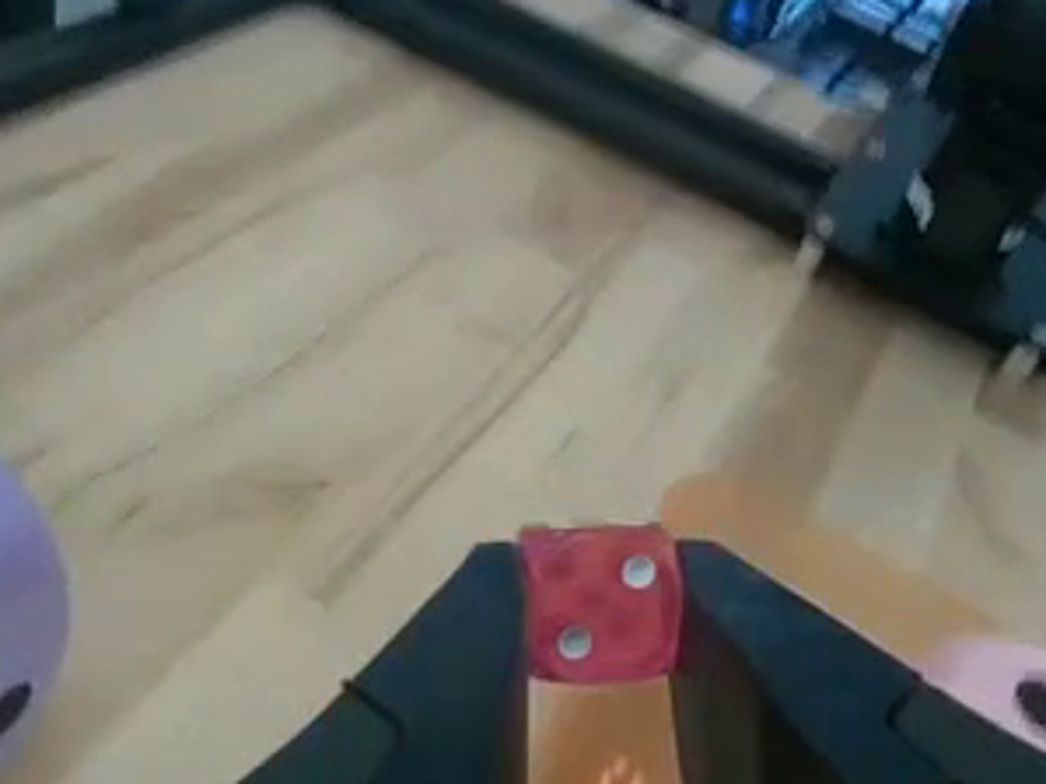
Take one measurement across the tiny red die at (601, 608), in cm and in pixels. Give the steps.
Physical size ≈ 1.3 cm
Opposite edges: (598, 530), (605, 680)
Size in pixels = √((605 - 598)² + (680 - 530)²) = 150 px
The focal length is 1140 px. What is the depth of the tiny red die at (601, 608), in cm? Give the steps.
Distance = focal length · physical size / size in pixels = 1140 · 1.3 / 150 = 9.9 cm
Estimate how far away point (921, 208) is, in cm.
53.7
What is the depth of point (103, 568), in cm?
32.3
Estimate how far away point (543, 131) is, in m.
0.58
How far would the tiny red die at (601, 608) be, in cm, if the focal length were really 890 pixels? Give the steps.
Distance = focal length · physical size / size in pixels = 890 · 1.3 / 150 = 7.7 cm
